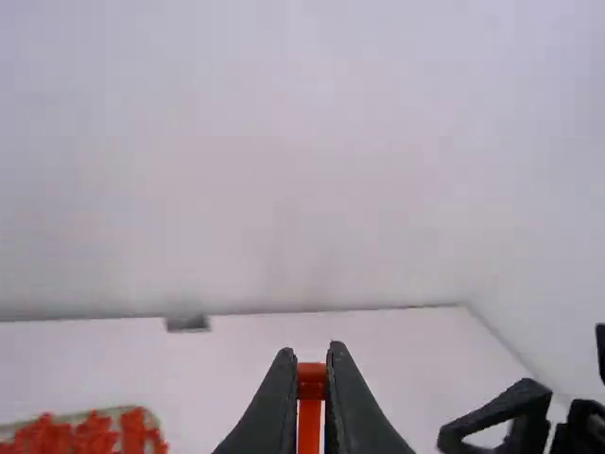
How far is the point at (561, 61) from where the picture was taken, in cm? 65.4 centimetres
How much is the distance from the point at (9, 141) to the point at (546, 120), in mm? 866 millimetres
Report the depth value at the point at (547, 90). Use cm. 68.5 centimetres
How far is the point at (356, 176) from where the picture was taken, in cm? 57.8 centimetres
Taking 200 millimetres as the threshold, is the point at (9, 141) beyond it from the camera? yes
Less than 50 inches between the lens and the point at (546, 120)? yes
